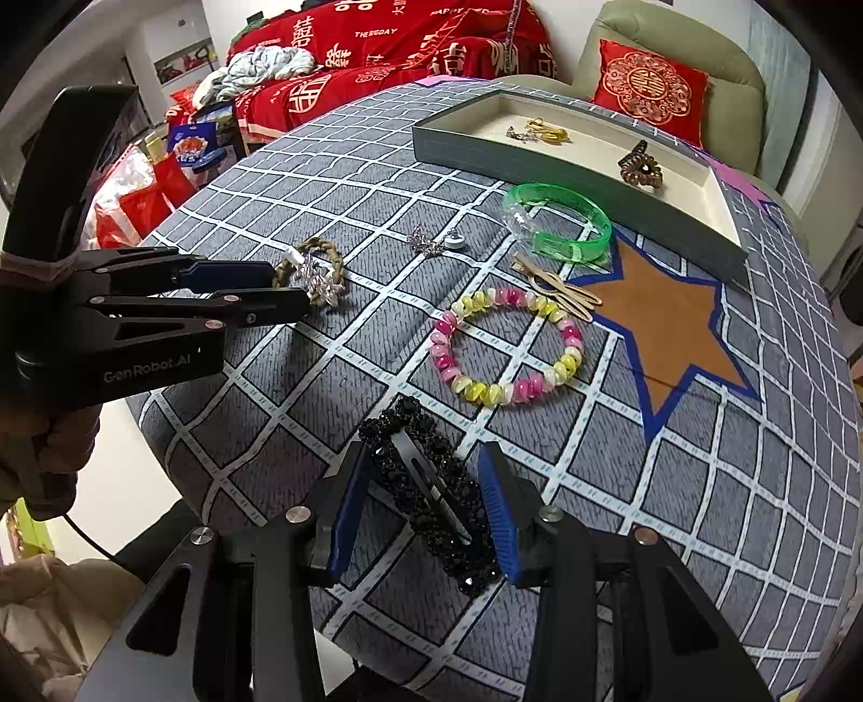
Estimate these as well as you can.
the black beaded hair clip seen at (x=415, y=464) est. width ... 2.6cm
